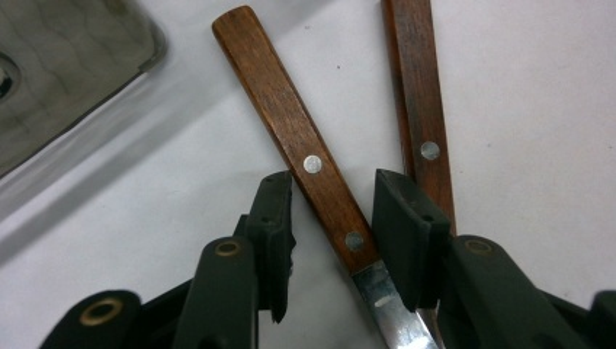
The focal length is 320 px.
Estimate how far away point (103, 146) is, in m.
0.11
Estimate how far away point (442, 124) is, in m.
0.10
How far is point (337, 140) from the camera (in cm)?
11.1
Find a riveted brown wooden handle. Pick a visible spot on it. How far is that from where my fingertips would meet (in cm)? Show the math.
Where the fingertips would meet: at (336, 192), depth ~ 11.2 cm
Riveted brown wooden handle: at (240, 34), depth ~ 10.5 cm
Ahead = object depth - fingertip depth = 10.5 - 11.2 = -0.7 cm
Right of the fingertips ~ -3.3 cm
Down from the fingertips ~ -5.4 cm
Distance = sqrt(ahead**2 + right**2 + down**2) = sqrt((-0.7)**2 + (-3.3)**2 + (-5.4)**2) = 6.4 cm
